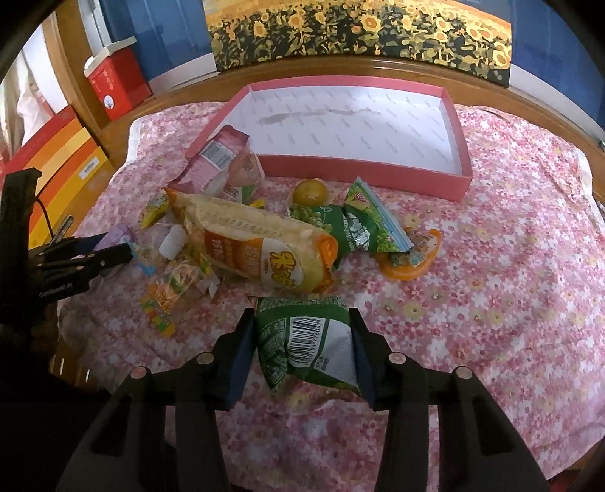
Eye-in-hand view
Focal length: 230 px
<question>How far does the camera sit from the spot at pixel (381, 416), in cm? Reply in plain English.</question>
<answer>In this image, the depth of the spot at pixel (381, 416) is roughly 9.4 centimetres.</answer>
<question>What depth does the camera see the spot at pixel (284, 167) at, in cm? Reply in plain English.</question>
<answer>Relative to the camera, the spot at pixel (284, 167) sits at a depth of 19.1 centimetres.</answer>
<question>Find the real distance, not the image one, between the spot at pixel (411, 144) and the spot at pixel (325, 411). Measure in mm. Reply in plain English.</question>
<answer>The distance separating the spot at pixel (411, 144) and the spot at pixel (325, 411) is roughly 239 millimetres.</answer>
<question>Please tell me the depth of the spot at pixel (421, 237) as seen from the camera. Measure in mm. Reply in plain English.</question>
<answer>The distance from the camera to the spot at pixel (421, 237) is 136 millimetres.</answer>
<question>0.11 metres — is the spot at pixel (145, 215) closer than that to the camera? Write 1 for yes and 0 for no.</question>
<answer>0</answer>
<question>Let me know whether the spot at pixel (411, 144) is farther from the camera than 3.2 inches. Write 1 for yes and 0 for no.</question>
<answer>1</answer>
